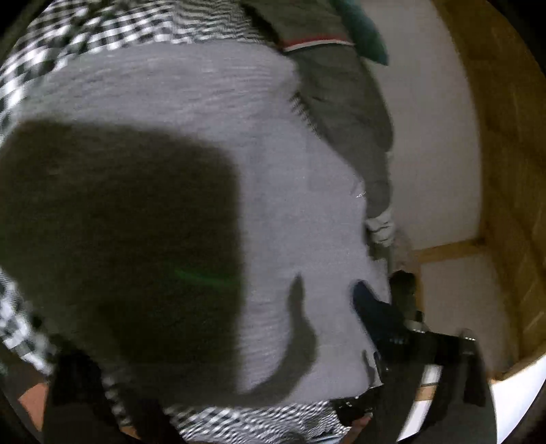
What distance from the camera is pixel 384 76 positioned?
2.419 feet

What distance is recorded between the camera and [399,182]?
1073mm

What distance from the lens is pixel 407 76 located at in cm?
68.1
